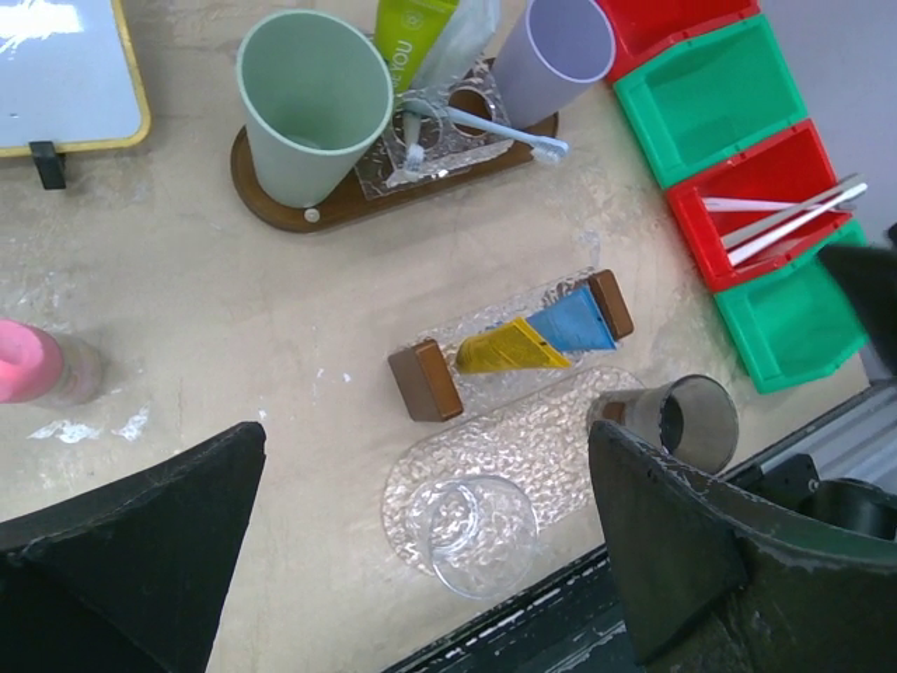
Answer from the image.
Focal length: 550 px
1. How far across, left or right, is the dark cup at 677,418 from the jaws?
21.1 cm right
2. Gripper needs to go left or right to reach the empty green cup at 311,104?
left
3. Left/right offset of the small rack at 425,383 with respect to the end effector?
1.3 cm left
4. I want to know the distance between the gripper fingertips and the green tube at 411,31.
29.2 cm
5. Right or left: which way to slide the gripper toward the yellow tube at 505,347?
right
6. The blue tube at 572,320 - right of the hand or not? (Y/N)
Y
